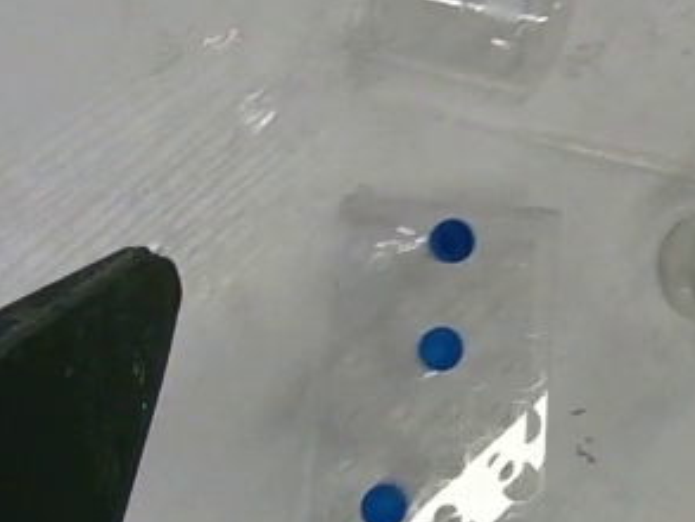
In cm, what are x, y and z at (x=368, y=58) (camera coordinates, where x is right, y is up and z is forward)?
(0.9, 7.7, 38.7)

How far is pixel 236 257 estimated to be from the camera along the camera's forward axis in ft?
1.255

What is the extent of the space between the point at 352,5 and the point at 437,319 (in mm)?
123

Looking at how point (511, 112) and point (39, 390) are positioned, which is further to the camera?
point (511, 112)

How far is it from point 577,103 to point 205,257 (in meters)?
0.153

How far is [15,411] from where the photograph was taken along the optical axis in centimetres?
11.1

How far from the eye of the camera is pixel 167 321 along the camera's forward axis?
158 millimetres

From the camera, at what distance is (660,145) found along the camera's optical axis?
398 mm

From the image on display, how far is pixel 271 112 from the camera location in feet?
1.261

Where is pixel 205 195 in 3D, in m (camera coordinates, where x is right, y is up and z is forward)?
(-0.050, 0.024, 0.382)

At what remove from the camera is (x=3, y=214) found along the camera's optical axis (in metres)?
0.375

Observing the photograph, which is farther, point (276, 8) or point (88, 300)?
point (276, 8)

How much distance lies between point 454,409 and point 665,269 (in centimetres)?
9.8

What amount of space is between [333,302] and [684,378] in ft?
0.464

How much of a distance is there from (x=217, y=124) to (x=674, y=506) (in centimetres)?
22.8

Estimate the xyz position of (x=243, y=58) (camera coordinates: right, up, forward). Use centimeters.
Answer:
(-3.7, 7.5, 38.4)

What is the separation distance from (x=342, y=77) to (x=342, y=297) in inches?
3.24

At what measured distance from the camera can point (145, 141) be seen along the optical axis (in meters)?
0.380

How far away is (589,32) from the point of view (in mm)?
394

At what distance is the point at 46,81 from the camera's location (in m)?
0.377

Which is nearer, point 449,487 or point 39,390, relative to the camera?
point 39,390
